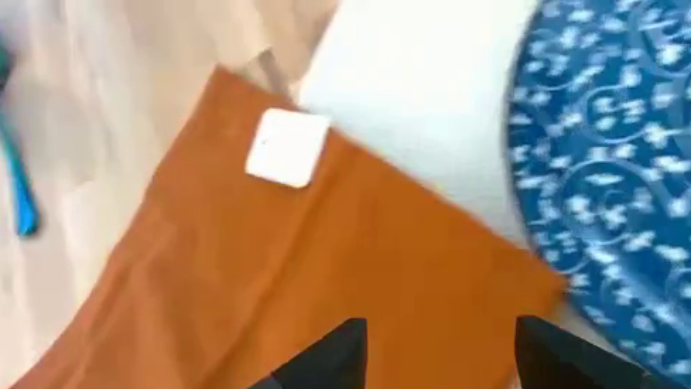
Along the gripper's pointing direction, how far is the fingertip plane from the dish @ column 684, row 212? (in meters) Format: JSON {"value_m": 0.060}
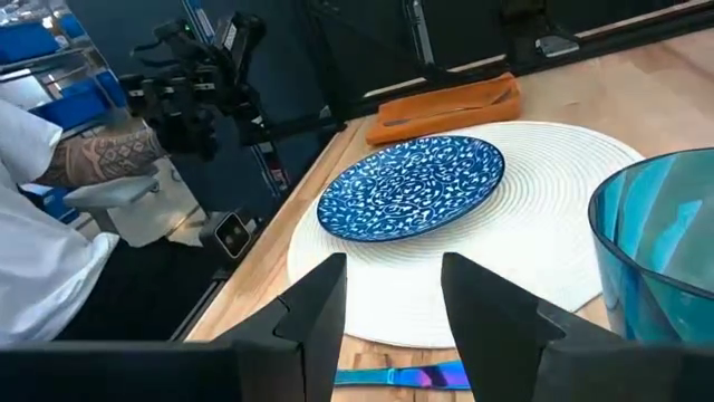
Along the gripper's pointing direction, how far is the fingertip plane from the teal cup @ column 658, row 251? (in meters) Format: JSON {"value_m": 0.051}
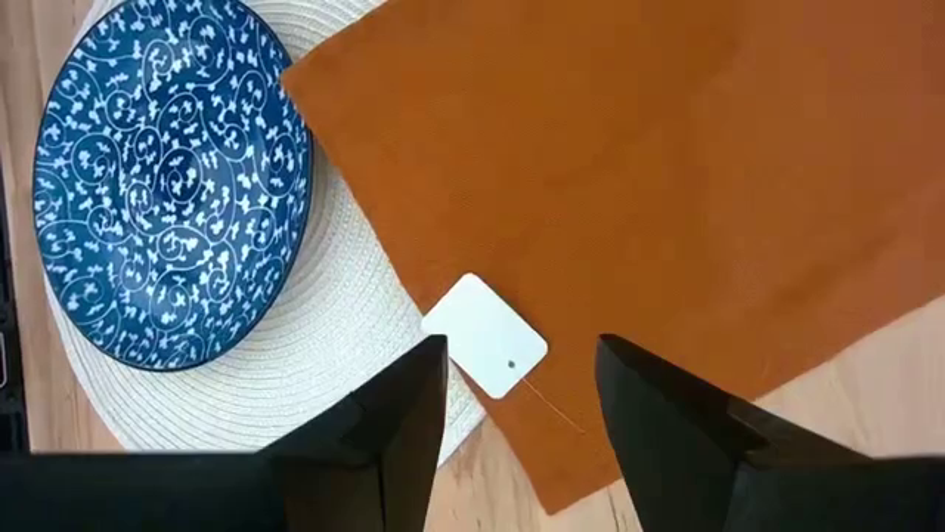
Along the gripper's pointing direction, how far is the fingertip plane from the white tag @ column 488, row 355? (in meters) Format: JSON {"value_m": 0.094}
